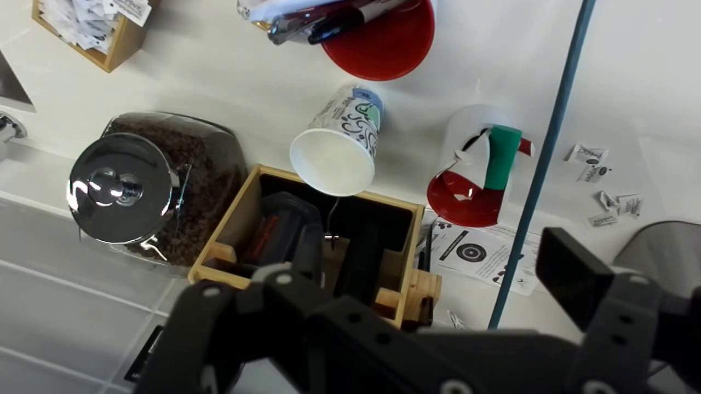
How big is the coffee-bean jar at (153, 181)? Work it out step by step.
Real size ~ 18.8 cm
Opposite edges: (117, 250), (189, 117)
Size in the image = sqrt((189 - 117)**2 + (250 - 117)**2) = 151 px
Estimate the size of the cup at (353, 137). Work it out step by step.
Real size ~ 12.4 cm
Opposite edges: (310, 185), (383, 105)
Size in the image = sqrt((383 - 310)**2 + (185 - 105)**2) = 108 px
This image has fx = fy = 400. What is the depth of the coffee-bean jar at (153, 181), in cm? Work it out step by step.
Distance = focal length * real size / size in the image = 400 * 18.8 / 151 = 49.8 cm
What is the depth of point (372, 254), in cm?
52.2
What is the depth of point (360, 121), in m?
0.406
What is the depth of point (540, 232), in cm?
54.8
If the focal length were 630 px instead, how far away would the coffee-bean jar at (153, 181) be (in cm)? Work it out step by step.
Distance = focal length * real size / size in the image = 630 * 18.8 / 151 = 78.4 cm
